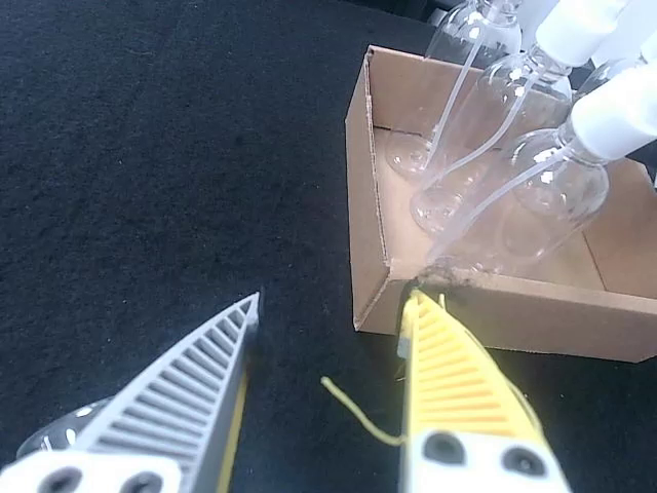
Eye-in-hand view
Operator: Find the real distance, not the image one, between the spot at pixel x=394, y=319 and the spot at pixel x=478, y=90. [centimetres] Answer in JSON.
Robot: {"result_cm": 11.7}
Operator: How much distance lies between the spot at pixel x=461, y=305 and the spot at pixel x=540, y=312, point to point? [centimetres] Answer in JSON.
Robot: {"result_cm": 3.7}
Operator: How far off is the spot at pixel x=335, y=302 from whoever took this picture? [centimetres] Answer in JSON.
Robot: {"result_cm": 22.8}
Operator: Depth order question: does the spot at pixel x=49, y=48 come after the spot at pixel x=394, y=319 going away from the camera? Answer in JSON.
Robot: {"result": true}
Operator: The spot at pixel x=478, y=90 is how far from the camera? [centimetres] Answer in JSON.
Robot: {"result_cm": 22.6}
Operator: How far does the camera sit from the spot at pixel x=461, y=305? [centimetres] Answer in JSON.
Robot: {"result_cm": 17.8}
